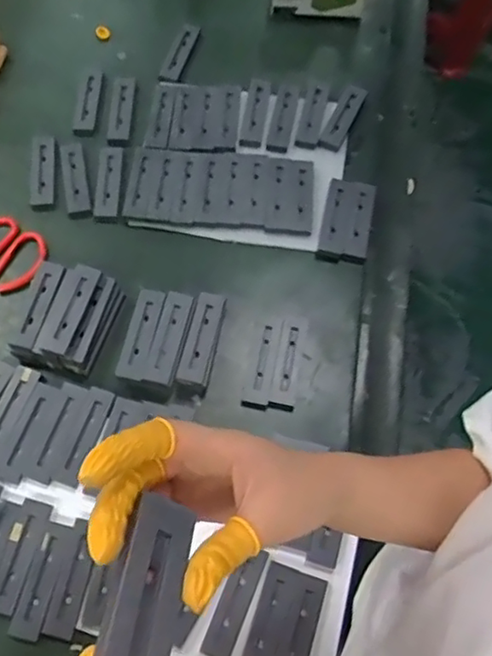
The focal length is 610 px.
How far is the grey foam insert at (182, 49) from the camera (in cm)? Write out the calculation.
Edges: (192, 25), (166, 82)
Actual span ~ 9.0 cm
Apparent span = sqrt((192 - 166)**2 + (82 - 25)**2) = 63 px
Distance = focal length * actual span / apparent span = 610 * 9.0 / 63 = 87.1 cm
